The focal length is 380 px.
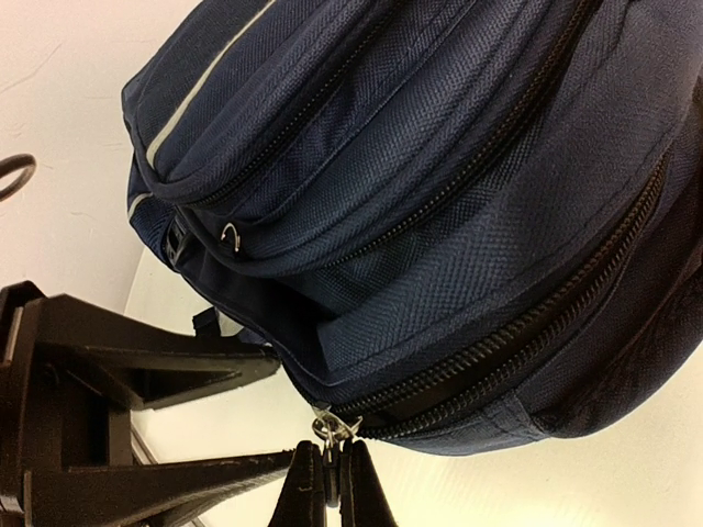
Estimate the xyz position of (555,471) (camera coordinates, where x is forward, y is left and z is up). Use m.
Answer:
(0.136, -0.096, -0.094)

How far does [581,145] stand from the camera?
6.6cm

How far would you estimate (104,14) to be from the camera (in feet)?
1.326

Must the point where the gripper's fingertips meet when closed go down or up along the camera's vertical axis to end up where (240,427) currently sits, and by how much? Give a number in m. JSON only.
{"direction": "down", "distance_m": 0.078}

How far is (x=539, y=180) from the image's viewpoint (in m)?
0.070

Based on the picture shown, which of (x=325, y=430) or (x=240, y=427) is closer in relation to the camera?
(x=325, y=430)

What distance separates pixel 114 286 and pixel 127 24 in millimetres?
408

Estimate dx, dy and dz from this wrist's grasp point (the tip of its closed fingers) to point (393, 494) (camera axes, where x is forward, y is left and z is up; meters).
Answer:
(0.088, -0.025, -0.076)

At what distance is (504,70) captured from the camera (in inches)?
2.66

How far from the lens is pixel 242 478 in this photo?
90mm

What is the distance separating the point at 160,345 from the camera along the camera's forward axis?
0.103 meters

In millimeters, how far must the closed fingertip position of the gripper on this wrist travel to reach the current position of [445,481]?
106

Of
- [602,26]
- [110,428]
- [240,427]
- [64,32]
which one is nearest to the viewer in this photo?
[602,26]

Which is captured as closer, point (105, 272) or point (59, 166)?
point (59, 166)

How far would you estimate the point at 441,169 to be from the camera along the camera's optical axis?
0.079 meters

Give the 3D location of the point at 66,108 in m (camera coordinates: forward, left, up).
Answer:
(0.406, 0.393, 0.222)

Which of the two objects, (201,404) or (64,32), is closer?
(201,404)

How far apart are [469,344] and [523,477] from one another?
121mm

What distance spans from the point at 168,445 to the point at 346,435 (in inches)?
13.34

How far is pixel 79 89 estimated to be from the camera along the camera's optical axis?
41.2 centimetres

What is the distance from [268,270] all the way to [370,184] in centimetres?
3.8

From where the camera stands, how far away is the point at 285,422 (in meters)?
0.246

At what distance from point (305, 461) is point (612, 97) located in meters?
0.107

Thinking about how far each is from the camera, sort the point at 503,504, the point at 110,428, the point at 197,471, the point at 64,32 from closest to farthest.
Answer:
the point at 197,471, the point at 110,428, the point at 503,504, the point at 64,32

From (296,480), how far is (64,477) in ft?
0.201

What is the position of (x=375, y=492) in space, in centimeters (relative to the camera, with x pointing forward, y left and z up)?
(6.7, -0.6, -4.6)

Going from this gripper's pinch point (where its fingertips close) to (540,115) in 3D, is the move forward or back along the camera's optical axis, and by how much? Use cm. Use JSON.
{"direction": "back", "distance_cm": 2.3}
